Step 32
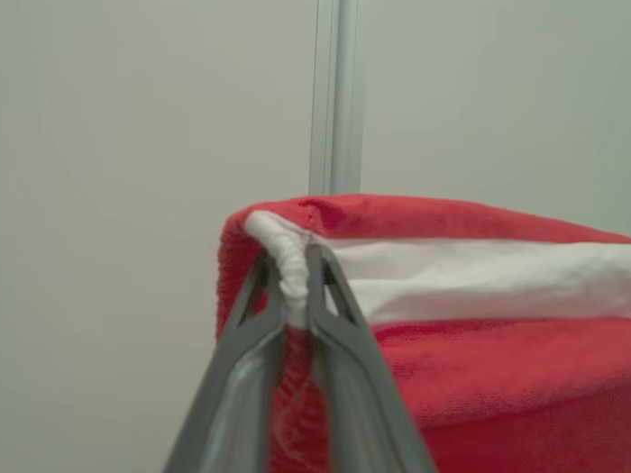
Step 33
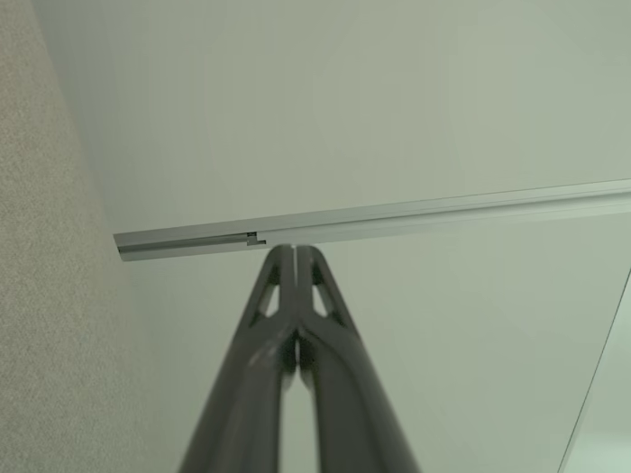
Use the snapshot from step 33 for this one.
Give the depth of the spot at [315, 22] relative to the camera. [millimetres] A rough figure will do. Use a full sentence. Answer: The camera is separated from the spot at [315, 22] by 609 mm.
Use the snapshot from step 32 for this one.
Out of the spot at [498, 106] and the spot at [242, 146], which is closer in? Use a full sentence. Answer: Of the spot at [498, 106] and the spot at [242, 146], the lower depth value goes to the spot at [242, 146].
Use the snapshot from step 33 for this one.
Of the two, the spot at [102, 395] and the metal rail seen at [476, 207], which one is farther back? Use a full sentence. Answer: Of the spot at [102, 395] and the metal rail seen at [476, 207], the one with the larger depth is the metal rail seen at [476, 207].
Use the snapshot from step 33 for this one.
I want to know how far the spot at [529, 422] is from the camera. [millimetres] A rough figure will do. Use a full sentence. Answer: The camera depth at the spot at [529, 422] is 1144 mm.
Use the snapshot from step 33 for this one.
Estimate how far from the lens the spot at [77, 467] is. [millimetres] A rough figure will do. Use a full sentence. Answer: Seen from the camera, the spot at [77, 467] lies at a depth of 287 mm.
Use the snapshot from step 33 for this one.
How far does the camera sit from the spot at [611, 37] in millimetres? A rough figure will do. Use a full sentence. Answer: The range from the camera to the spot at [611, 37] is 664 mm.
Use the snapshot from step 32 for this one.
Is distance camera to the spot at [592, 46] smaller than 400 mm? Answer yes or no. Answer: No.
